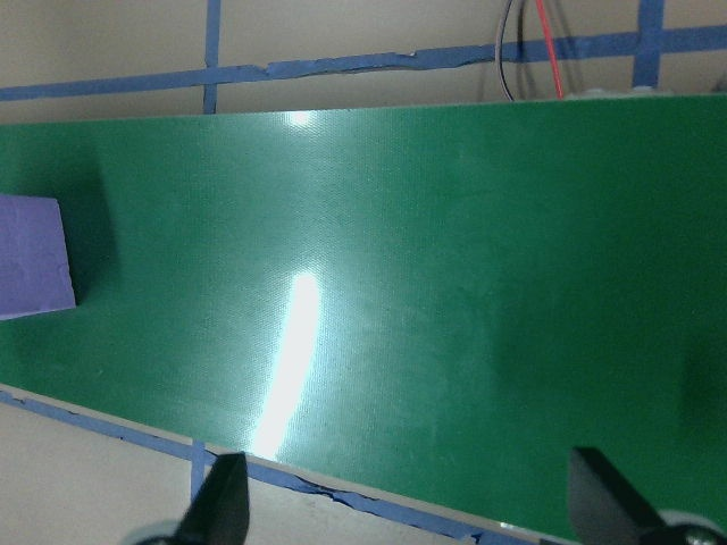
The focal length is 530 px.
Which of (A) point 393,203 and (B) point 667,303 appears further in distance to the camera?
(A) point 393,203

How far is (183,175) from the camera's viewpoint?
0.796 ft

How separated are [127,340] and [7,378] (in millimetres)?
100

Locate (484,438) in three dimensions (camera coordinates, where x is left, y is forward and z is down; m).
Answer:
(-0.042, 0.191, 0.061)

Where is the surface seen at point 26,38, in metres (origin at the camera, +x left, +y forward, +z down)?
(0.252, 0.385, -0.173)

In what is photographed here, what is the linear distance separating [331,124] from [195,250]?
0.087 metres

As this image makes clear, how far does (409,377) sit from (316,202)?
0.261 feet

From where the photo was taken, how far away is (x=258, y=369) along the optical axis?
0.757 feet

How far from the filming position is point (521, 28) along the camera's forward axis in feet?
0.800

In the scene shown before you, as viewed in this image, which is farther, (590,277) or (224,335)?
(224,335)

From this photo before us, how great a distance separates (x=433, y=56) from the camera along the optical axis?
262 millimetres

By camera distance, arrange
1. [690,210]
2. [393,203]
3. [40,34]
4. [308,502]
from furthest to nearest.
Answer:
1. [40,34]
2. [308,502]
3. [393,203]
4. [690,210]

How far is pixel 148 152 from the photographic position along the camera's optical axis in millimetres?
250

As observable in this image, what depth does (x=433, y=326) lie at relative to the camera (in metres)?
0.198

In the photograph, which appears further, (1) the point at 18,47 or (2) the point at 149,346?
(1) the point at 18,47

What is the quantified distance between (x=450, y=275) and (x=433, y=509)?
14.9cm

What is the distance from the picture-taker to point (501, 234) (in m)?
0.185

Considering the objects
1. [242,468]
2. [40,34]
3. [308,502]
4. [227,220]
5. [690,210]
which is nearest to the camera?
[242,468]

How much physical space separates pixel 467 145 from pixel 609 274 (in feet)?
0.214

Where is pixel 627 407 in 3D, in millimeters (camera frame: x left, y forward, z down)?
(-85, 172, 45)

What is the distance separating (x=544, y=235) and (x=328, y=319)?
0.090m

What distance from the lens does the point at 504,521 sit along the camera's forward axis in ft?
0.622

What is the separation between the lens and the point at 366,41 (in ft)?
0.906
